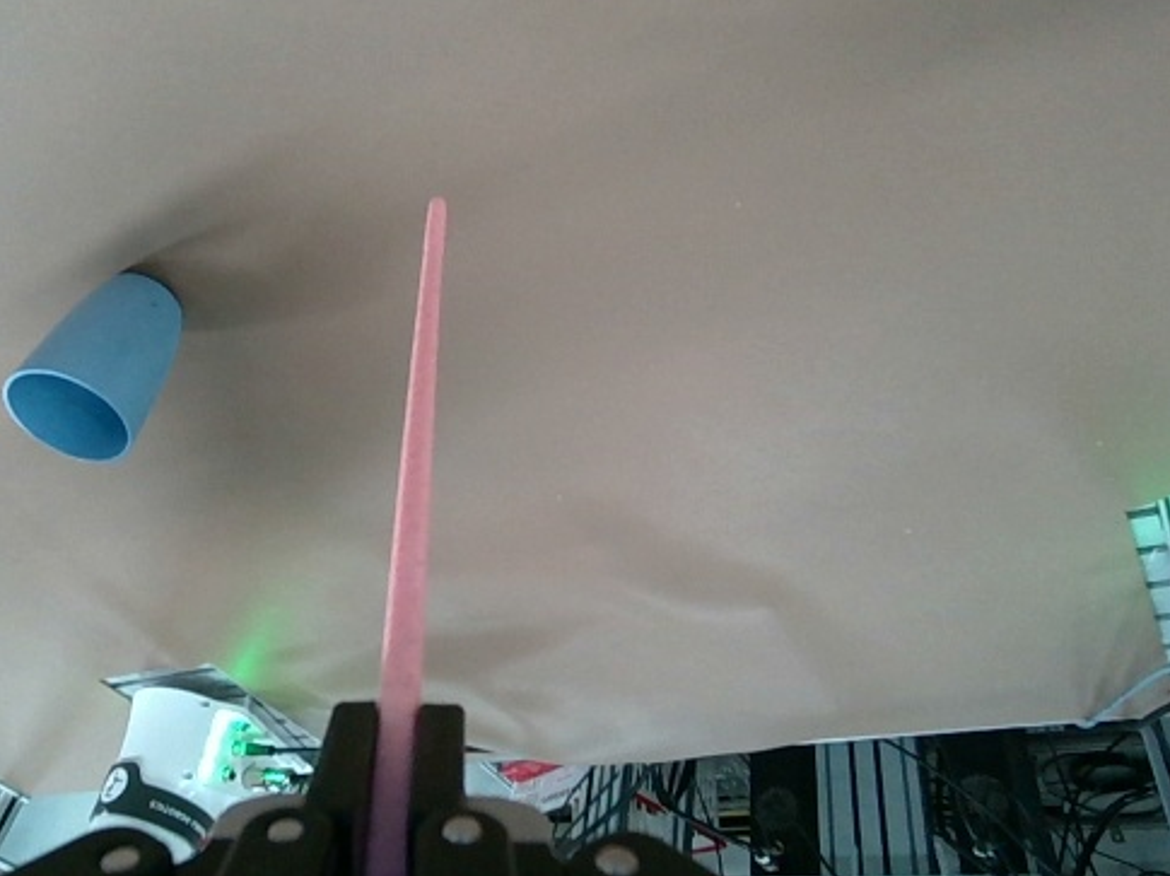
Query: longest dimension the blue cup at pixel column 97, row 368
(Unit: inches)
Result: 4.7
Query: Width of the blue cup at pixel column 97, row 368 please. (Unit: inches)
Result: 2.9
